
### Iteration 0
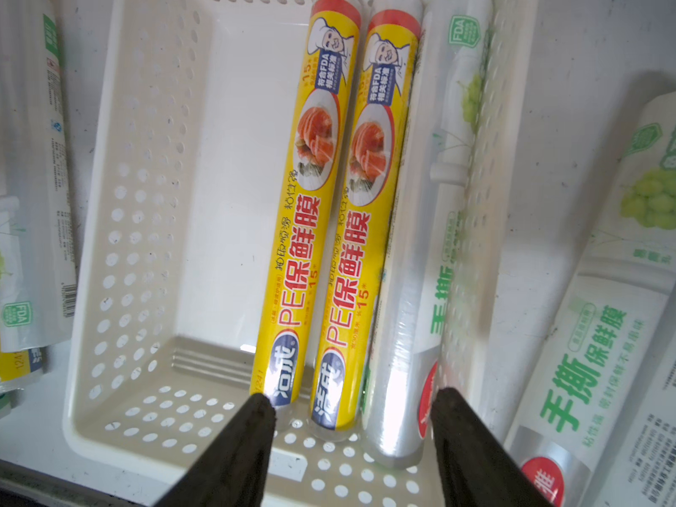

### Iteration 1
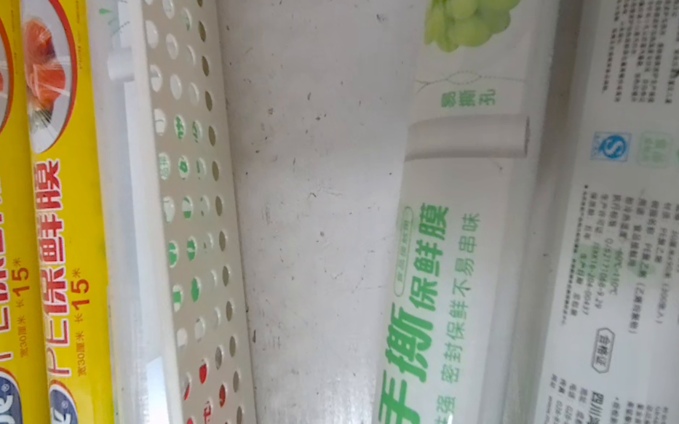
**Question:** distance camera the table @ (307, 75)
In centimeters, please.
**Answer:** 23.0 centimetres

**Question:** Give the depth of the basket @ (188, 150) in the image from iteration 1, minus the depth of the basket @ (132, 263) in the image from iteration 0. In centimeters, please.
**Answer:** -3.6 centimetres

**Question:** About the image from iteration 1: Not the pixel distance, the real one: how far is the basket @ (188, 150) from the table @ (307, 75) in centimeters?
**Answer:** 7.5 centimetres


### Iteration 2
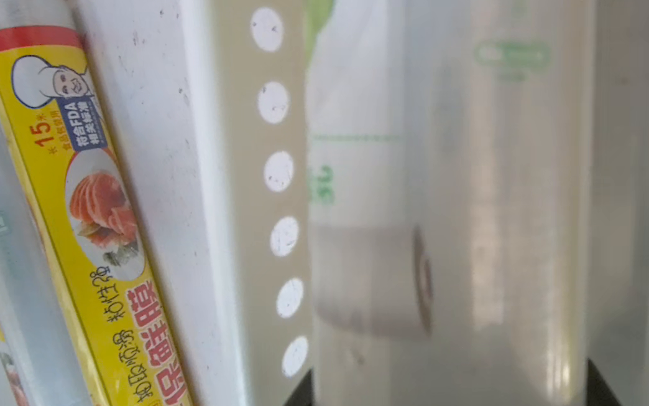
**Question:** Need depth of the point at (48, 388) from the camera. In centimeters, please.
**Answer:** 27.2 centimetres

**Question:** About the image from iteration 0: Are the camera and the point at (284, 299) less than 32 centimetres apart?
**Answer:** yes

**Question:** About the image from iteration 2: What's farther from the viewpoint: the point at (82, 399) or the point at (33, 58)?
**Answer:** the point at (82, 399)


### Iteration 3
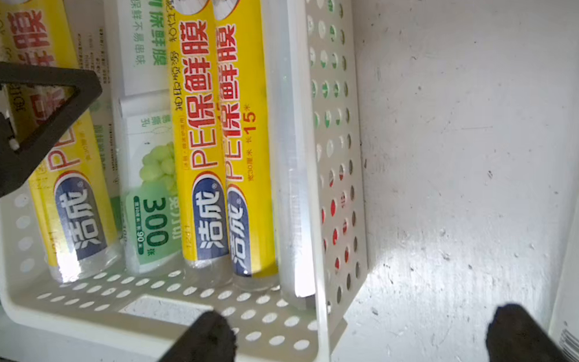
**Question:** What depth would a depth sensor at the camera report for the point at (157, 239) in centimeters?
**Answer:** 30.3 centimetres

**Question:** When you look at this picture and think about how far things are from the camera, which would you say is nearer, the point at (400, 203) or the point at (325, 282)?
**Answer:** the point at (325, 282)

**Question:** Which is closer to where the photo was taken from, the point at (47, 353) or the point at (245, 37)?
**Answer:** the point at (245, 37)

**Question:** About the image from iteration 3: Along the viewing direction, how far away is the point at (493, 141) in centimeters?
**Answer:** 21.2 centimetres

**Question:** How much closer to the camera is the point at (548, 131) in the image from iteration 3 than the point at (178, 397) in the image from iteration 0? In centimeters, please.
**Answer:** 4.1 centimetres


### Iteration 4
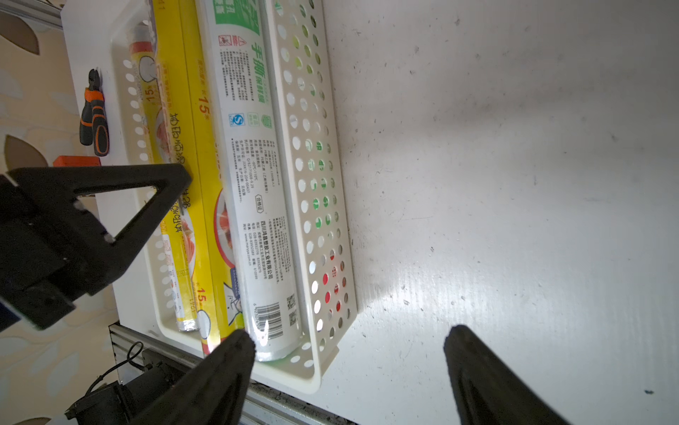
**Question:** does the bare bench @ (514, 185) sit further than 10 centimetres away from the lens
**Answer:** yes

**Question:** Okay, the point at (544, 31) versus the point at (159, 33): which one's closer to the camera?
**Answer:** the point at (544, 31)

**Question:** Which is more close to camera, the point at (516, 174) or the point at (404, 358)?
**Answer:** the point at (516, 174)

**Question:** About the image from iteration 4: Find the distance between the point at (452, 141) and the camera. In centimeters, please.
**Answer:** 18.7 centimetres

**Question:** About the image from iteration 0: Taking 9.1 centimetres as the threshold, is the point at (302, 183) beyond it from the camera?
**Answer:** yes

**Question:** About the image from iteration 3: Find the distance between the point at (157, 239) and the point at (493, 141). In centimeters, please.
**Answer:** 23.5 centimetres

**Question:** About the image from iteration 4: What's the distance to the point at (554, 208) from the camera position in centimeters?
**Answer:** 16.2 centimetres

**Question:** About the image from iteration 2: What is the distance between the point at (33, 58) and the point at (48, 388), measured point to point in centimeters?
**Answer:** 15.8 centimetres

